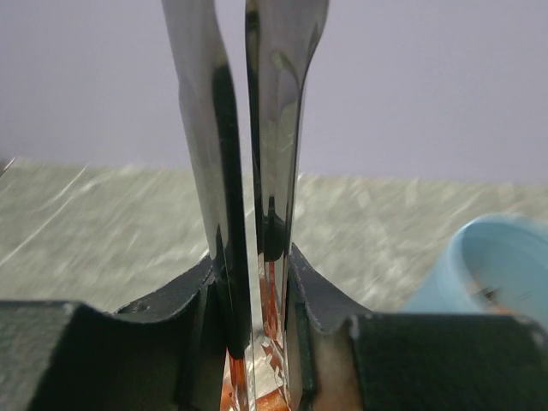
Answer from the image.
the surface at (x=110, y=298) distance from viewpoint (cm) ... 37.4
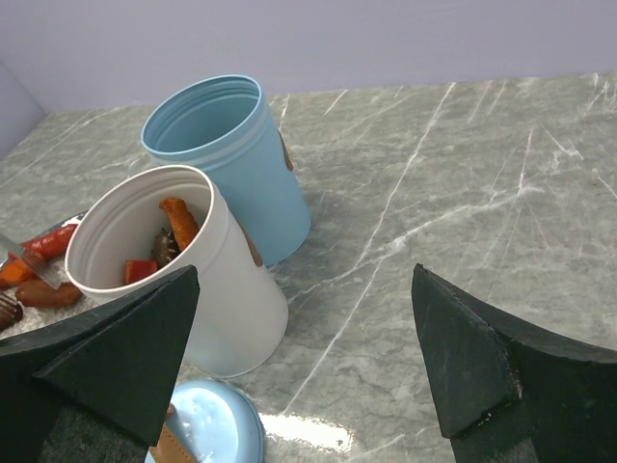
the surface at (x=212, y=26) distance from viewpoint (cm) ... 54.3
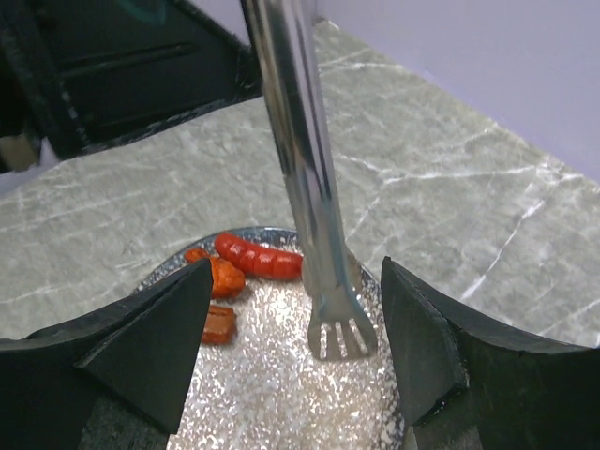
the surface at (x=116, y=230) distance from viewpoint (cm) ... 42.8
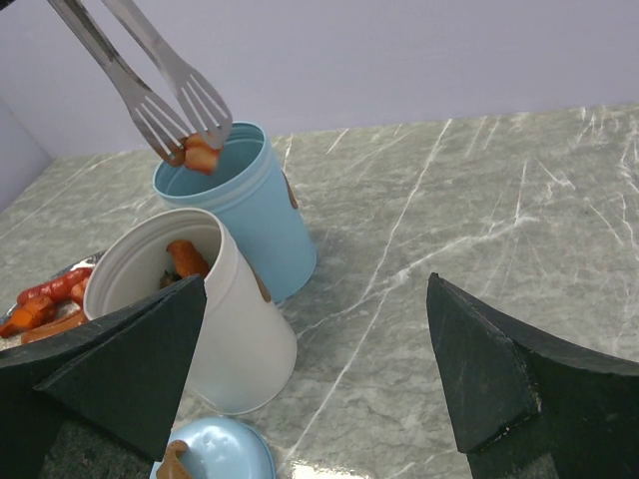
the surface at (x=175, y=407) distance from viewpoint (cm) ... 12.2
